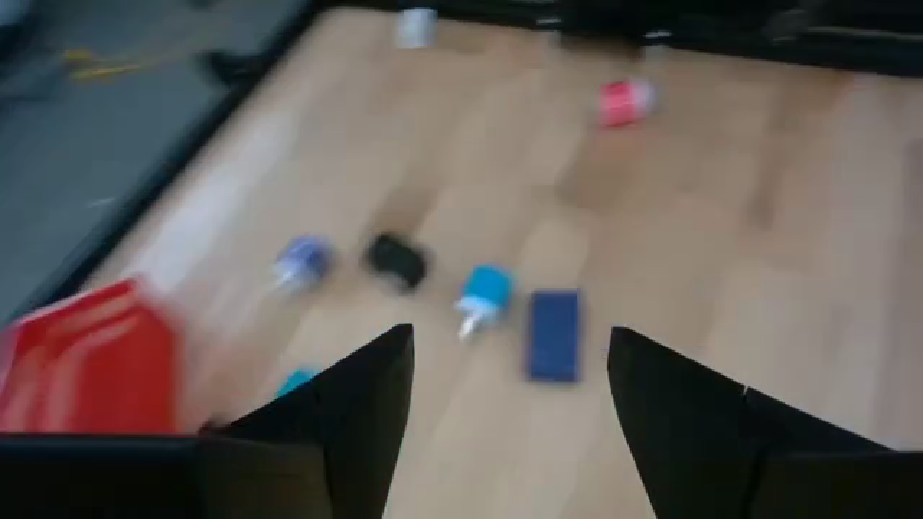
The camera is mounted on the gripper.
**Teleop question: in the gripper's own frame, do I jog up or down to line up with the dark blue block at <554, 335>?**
Down.

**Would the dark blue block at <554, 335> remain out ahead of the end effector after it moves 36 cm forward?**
Nope.

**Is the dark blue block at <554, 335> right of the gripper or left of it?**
Right.

